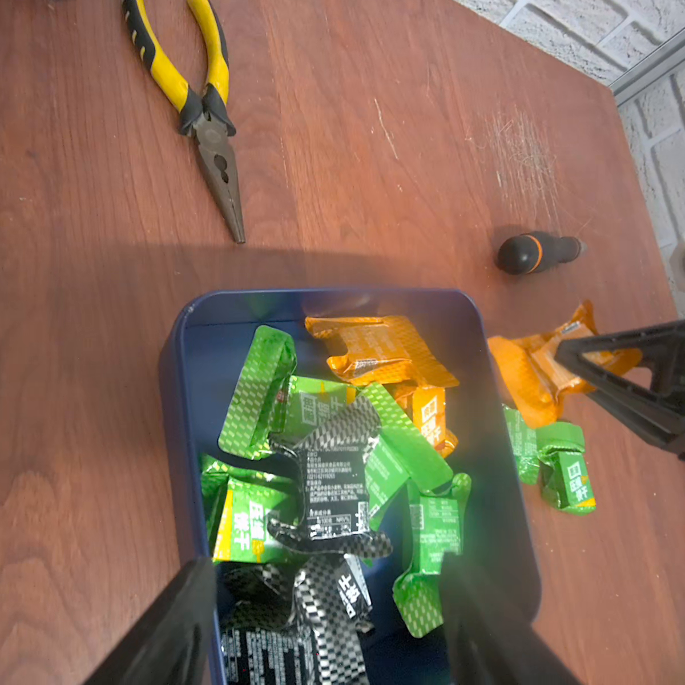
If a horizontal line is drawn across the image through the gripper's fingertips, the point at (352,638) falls below it.
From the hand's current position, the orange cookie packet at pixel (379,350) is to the right.
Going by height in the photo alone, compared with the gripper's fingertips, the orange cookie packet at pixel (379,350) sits higher.
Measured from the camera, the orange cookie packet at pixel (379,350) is 23.5 cm away.
